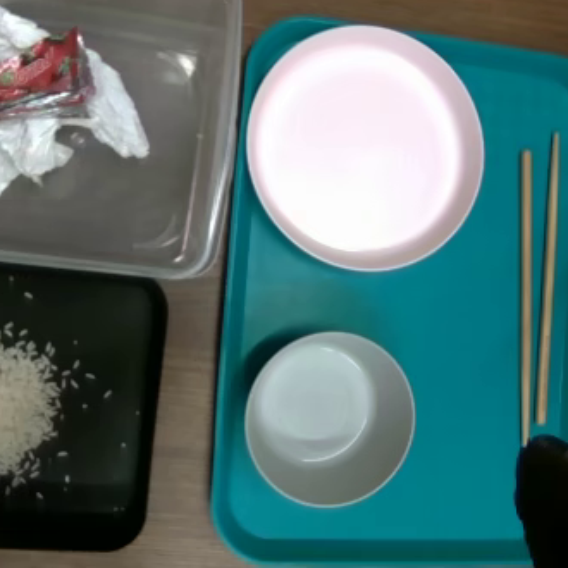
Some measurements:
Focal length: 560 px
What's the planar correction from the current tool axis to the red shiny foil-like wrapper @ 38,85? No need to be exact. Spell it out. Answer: six inches to the left and one inch up
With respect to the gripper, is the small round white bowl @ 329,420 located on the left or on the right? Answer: right
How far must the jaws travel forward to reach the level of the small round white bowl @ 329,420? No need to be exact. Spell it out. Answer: ten inches
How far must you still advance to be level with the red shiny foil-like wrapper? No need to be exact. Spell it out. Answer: twelve inches
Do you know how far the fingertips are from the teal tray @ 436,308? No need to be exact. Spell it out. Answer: fifteen inches
